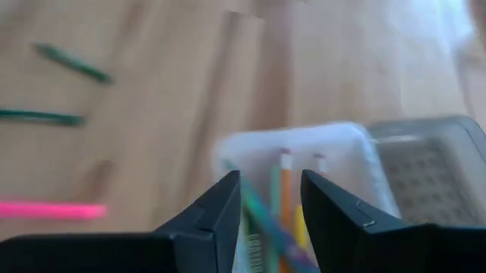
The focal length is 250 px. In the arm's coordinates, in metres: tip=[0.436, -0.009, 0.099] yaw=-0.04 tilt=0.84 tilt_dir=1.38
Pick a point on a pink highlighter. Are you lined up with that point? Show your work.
Pink highlighter: pixel (14, 209)
Going straight down, the gripper lands at: (239, 215)
Gap right in the picture ~ -0.160 m
Gap up in the picture ~ -0.001 m
Picture right, in the arm's axes = (cos(yaw), sin(yaw)) = (cos(-0.04), sin(-0.04)) = (0.999, -0.040)
Picture up, in the arm's axes = (-sin(yaw), cos(yaw)) = (0.040, 0.999)
Move = gap right * picture right + gap up * picture up = -0.160 * (0.999, -0.040) + (-0.001) * (0.040, 0.999) = (-0.160, 0.005) m
New position = tip + move = (0.436, -0.009) + (-0.160, 0.005) = (0.276, -0.004) m
Length of the move = sqrt((-0.160)**2 + 0.005**2) = 0.160 m
Lined up (within 0.02 m)? 0.160 >= 0.02, so no
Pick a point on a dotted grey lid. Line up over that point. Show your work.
Dotted grey lid: pixel (430, 155)
Going straight down, the gripper lands at: (239, 215)
Gap right in the picture ~ 0.202 m
Gap up in the picture ~ 0.066 m
Picture right, in the arm's axes = (cos(yaw), sin(yaw)) = (cos(-0.04), sin(-0.04)) = (0.999, -0.040)
Picture up, in the arm's axes = (-sin(yaw), cos(yaw)) = (0.040, 0.999)
Move = gap right * picture right + gap up * picture up = 0.202 * (0.999, -0.040) + 0.066 * (0.040, 0.999) = (0.204, 0.058) m
New position = tip + move = (0.436, -0.009) + (0.204, 0.058) = (0.640, 0.049) m
Length of the move = sqrt(0.204**2 + 0.058**2) = 0.212 m
Lined up before moving (within 0.02 m)? 0.212 >= 0.02, so no
